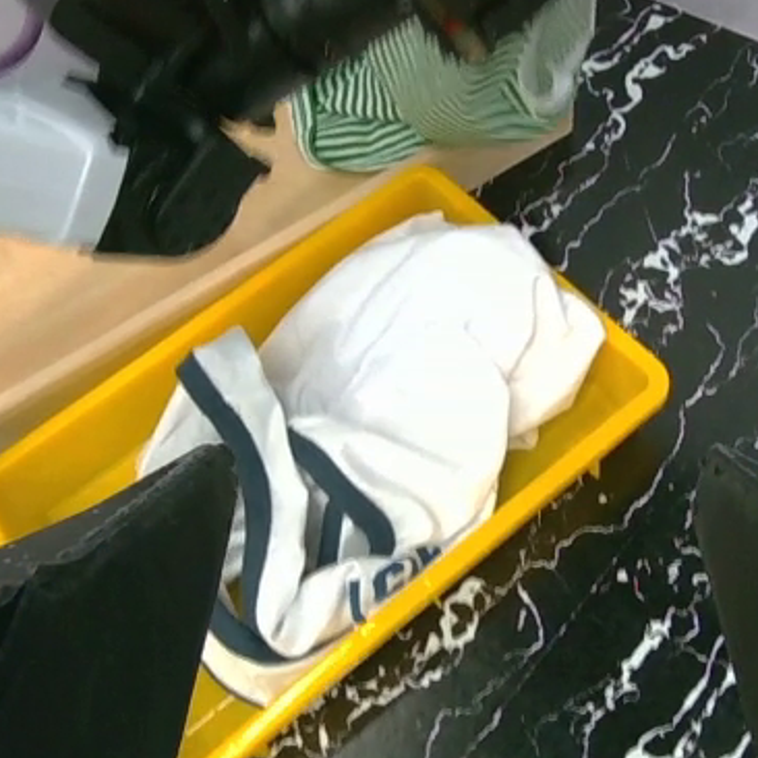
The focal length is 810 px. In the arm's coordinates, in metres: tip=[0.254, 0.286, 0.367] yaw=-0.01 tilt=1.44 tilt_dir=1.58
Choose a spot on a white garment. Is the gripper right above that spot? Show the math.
White garment: at (427, 355)
Where the gripper would land: (552, 734)
Error right in the image ≈ -0.059 m
Error up in the image ≈ 0.198 m
Image right, in the arm's axes = (cos(yaw), sin(yaw)) = (cos(-0.01), sin(-0.01)) = (1.000, -0.010)
Image up, in the arm's axes = (-sin(yaw), cos(yaw)) = (0.010, 1.000)
Move = error right × image right + error up × image up = -0.059 × (1.000, -0.010) + 0.198 × (0.010, 1.000) = (-0.057, 0.199) m
Target = tip + move = (0.254, 0.286) + (-0.057, 0.199) = (0.197, 0.485) m
Length of the move = √((-0.057)² + 0.199²) = 0.207 m
Lined up (within 0.02 m)? 0.207 ≥ 0.02, so no
